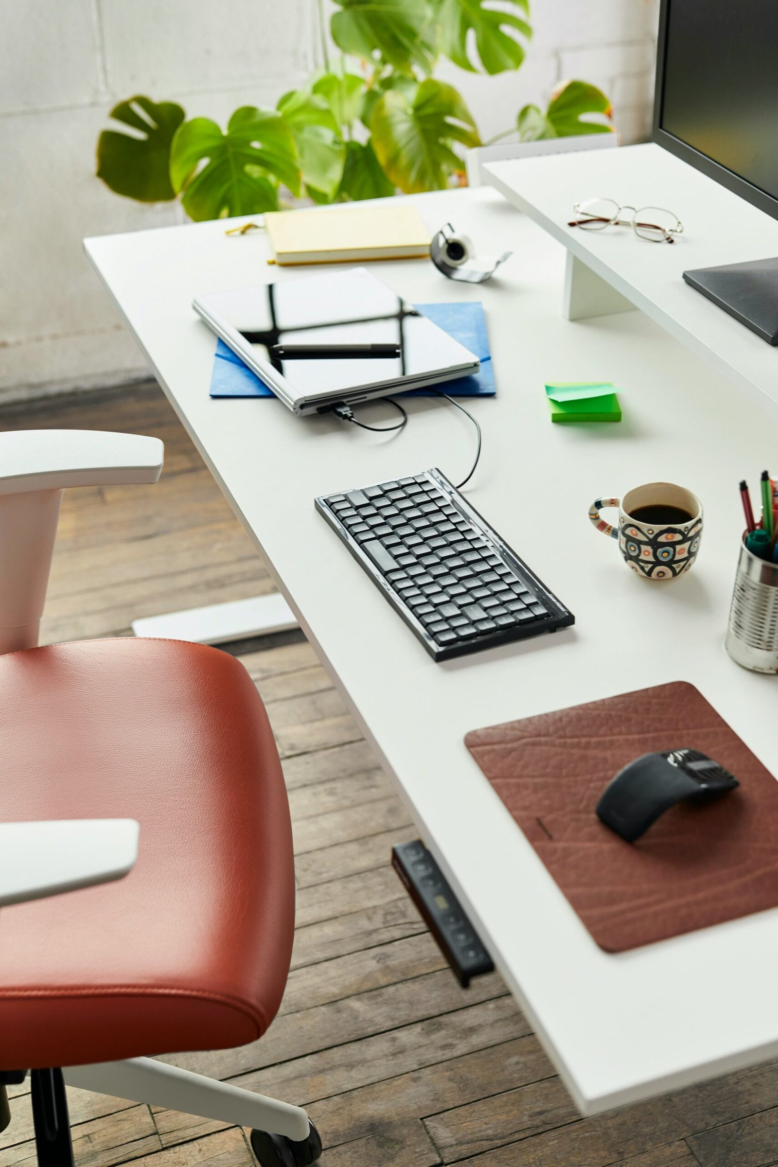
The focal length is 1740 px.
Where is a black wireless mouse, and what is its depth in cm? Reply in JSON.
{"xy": [659, 789], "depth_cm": 147.0}
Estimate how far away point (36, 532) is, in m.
1.836
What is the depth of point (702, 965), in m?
1.396
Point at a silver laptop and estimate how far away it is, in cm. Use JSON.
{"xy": [332, 340], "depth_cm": 205.9}
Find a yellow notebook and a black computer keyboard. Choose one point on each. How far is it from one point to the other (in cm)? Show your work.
Yellow notebook: at (348, 234), depth: about 234.4 cm
Black computer keyboard: at (442, 565), depth: about 172.9 cm
Gap in the image plane: about 46.6 cm
Depth gap = 234.4 - 172.9 = 61.5 cm
Total distance = sqrt(gap in the image plane^2 + depth gap^2) = sqrt(46.6^2 + 61.5^2) = 77.2 cm
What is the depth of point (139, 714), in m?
1.803
